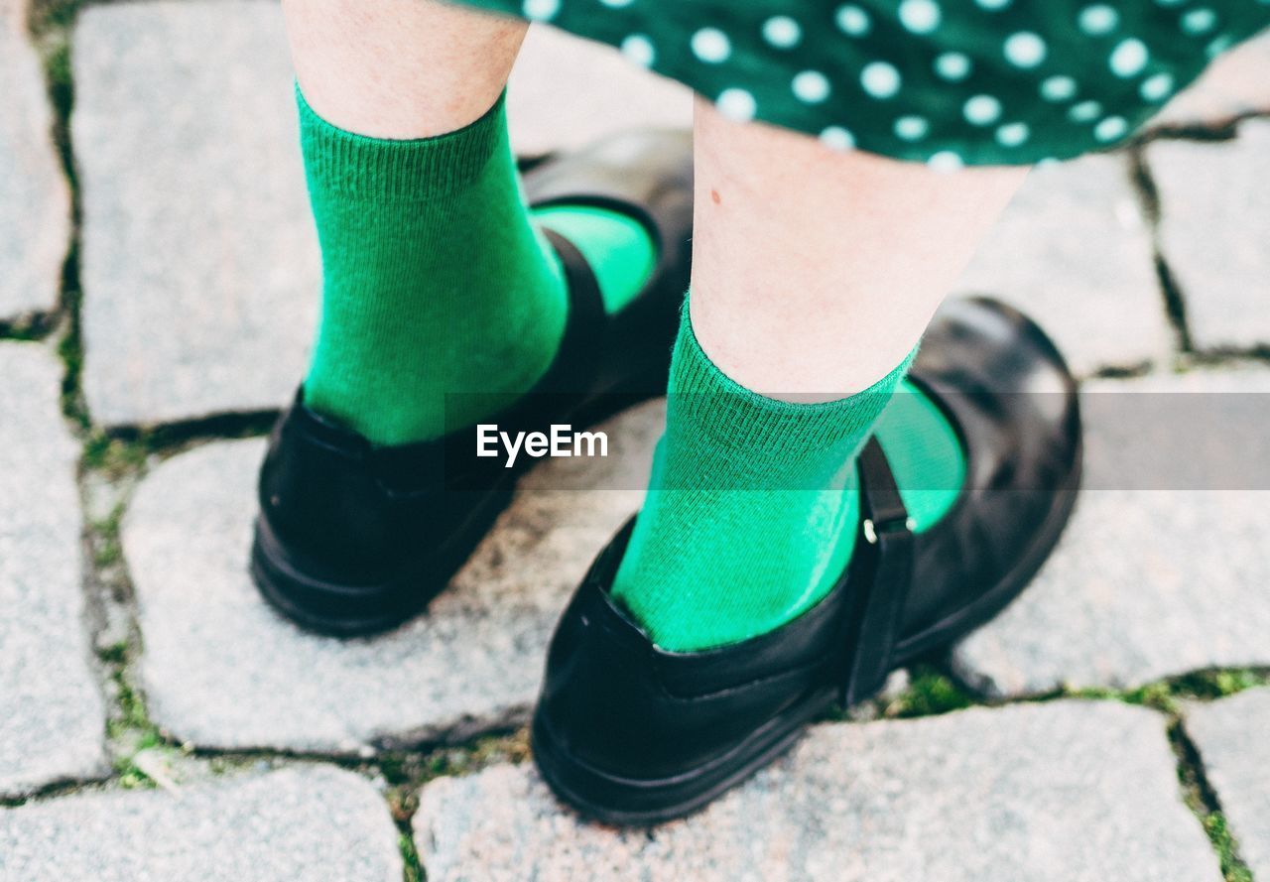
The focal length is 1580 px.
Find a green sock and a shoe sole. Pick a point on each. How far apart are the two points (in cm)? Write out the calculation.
Green sock: pixel (441, 277), depth ~ 50.2 cm
Shoe sole: pixel (783, 727), depth ~ 54.1 cm
Offset across the image ~ 18.8 cm
Depth offset = 54.1 - 50.2 = 3.9 cm
Straight-line distance = sqrt(offset across the image**2 + depth offset**2) = sqrt(18.8**2 + 3.9**2) = 19.2 cm
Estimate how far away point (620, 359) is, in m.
0.60
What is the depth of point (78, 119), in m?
0.72
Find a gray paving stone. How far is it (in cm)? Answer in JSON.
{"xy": [356, 681], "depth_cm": 56.3}
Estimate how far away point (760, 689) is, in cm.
51.7
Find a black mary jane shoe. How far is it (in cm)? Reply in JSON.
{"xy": [856, 631], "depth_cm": 52.7}
